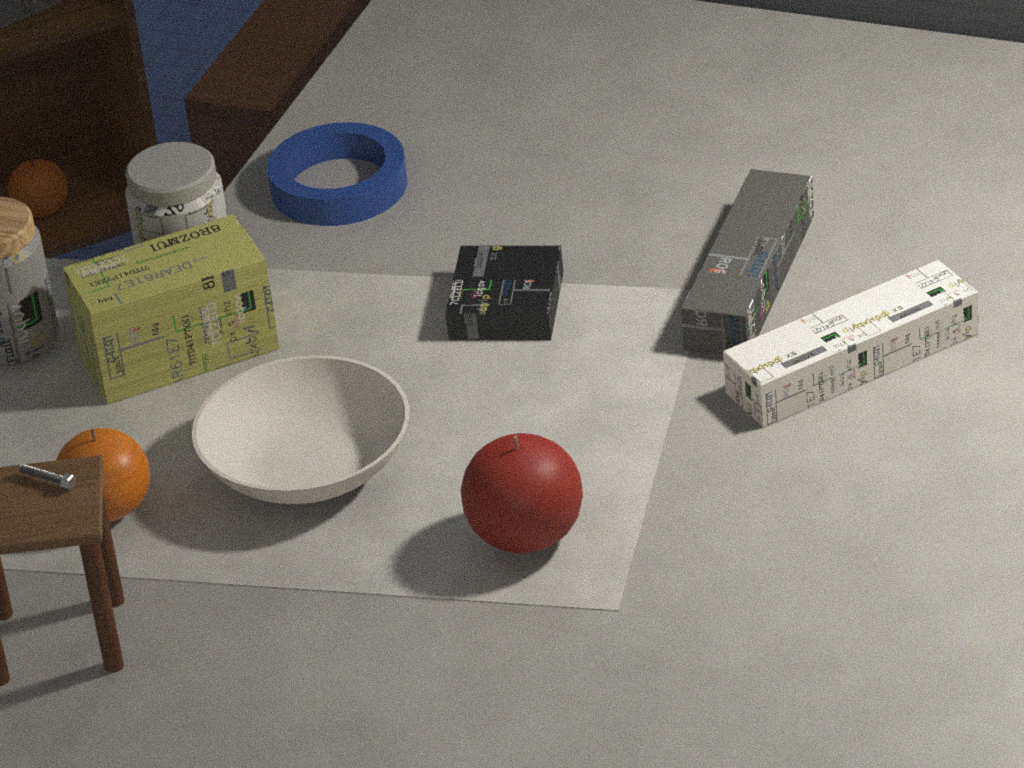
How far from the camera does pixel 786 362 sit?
8.299ft

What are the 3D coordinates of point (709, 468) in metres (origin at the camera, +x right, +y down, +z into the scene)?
(0.134, 0.057, 2.505)

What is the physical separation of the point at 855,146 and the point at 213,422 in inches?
22.37

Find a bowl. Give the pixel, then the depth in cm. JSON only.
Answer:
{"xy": [301, 428], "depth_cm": 257.2}

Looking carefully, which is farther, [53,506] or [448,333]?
[448,333]

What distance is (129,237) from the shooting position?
4.418 meters

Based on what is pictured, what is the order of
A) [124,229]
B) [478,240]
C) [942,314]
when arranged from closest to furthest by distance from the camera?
[942,314] → [478,240] → [124,229]

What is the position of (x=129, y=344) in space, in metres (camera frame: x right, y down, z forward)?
(-0.269, -0.028, 2.600)

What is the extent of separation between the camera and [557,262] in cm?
266.8

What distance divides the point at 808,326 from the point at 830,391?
0.158 feet

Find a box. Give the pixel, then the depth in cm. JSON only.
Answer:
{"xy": [505, 293], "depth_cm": 264.3}

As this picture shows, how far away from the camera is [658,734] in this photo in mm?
2299

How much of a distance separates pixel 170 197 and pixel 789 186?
1.475 feet

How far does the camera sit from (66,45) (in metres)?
4.461

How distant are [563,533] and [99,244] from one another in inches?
81.54

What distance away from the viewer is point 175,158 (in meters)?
2.673

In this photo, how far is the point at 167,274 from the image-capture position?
260.3 cm

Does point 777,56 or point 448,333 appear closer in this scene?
point 448,333

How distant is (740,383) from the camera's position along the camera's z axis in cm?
254.1
